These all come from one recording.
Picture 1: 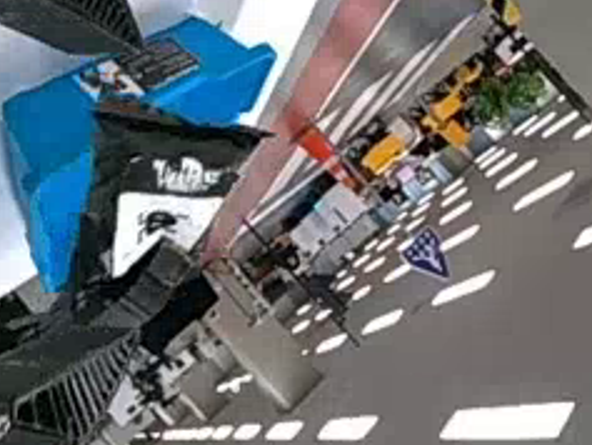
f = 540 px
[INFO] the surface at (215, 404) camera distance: 8.85 metres
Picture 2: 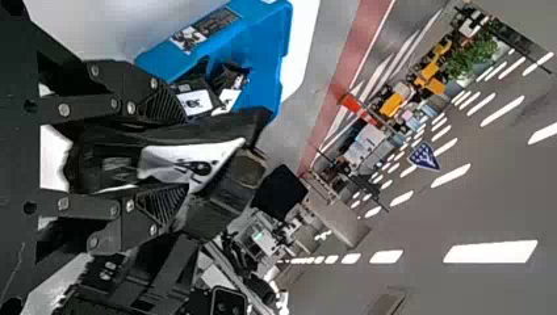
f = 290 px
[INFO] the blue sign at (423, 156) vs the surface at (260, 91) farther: The blue sign at (423, 156)
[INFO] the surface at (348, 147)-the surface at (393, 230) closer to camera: The surface at (393, 230)
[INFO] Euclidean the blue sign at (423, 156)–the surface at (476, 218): 1.07 metres
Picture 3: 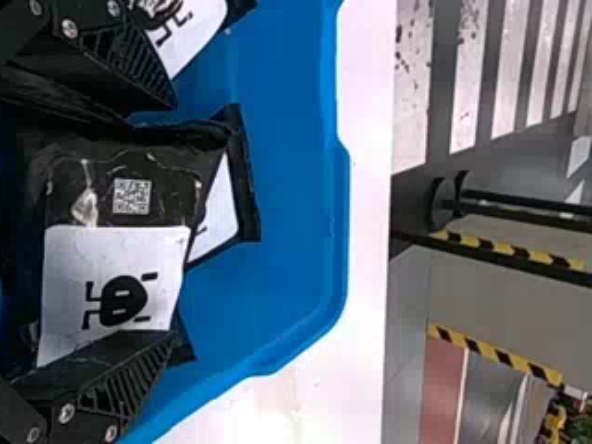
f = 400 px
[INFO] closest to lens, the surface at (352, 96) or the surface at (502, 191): The surface at (352, 96)
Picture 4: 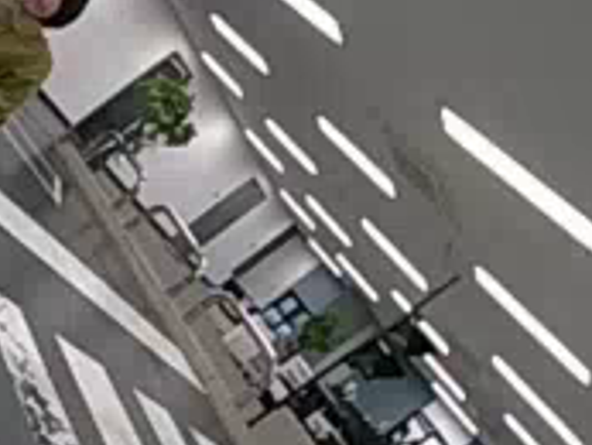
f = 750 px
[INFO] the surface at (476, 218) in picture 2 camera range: 3.65 metres
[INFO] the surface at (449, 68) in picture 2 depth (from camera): 9.24 metres
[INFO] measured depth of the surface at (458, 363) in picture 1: 4.62 metres
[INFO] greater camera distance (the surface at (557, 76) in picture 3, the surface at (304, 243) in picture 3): The surface at (557, 76) in picture 3
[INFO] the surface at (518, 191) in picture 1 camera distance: 7.67 metres
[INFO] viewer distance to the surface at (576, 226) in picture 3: 1.88 metres
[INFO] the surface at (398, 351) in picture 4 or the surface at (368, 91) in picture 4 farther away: The surface at (398, 351) in picture 4
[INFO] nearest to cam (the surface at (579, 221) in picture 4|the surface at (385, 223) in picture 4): The surface at (579, 221) in picture 4
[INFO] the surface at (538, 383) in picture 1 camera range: 3.51 metres
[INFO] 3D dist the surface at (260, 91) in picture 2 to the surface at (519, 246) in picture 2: 3.27 metres
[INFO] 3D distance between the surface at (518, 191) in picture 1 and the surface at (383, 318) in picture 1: 2.74 metres
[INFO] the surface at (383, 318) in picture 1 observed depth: 7.21 metres
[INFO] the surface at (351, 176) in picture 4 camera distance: 7.64 metres
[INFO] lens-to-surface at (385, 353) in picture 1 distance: 6.13 metres
